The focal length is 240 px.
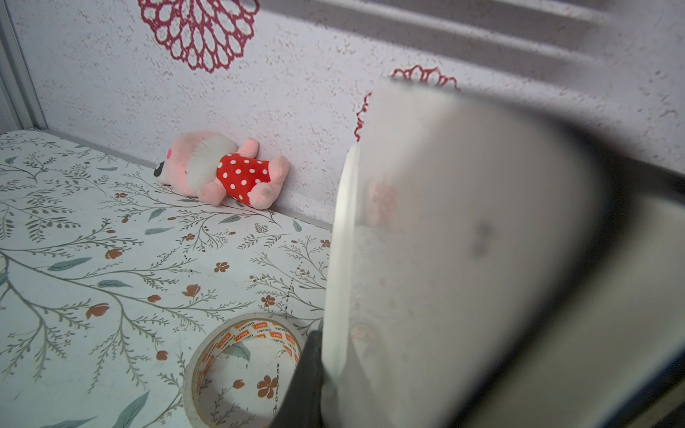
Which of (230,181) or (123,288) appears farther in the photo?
(230,181)

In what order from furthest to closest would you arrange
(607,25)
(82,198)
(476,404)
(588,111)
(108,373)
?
(82,198), (588,111), (607,25), (108,373), (476,404)

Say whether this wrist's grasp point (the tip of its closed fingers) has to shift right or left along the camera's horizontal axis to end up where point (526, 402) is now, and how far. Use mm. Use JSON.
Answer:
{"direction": "right", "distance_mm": 49}

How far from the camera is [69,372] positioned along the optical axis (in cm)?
18.2

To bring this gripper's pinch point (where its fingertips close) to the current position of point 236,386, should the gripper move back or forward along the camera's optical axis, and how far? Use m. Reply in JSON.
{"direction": "forward", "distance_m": 0.099}

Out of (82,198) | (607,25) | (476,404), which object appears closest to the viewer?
(476,404)

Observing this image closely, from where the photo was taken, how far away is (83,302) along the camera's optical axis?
22.5 cm

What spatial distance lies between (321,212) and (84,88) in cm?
50.1

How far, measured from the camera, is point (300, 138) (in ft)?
1.331

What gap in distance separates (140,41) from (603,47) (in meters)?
0.649

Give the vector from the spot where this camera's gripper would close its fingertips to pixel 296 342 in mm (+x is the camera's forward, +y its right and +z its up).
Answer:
(116, -37, -60)

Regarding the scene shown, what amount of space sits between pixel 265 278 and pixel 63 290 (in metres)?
0.187

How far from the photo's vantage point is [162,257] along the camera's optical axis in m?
0.286

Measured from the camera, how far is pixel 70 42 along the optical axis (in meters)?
0.420

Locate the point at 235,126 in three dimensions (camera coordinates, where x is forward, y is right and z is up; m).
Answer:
(0.421, -0.183, 0.135)

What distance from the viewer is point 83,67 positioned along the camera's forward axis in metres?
0.435

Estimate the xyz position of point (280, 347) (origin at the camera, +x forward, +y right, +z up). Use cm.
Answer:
(22.6, -5.6, -12.3)

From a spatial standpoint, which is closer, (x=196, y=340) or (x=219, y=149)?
(x=196, y=340)

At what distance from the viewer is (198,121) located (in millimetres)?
432

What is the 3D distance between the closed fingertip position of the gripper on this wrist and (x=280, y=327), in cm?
14.5

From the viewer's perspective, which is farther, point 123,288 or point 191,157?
point 191,157

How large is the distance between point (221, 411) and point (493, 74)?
44.0 cm

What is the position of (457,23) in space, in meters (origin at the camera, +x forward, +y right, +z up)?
(0.297, 0.147, 0.214)

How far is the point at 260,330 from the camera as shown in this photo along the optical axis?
0.225 meters

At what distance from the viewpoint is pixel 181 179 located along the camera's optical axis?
1.191 ft

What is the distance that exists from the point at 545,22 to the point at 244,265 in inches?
17.73

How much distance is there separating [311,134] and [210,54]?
0.195 metres
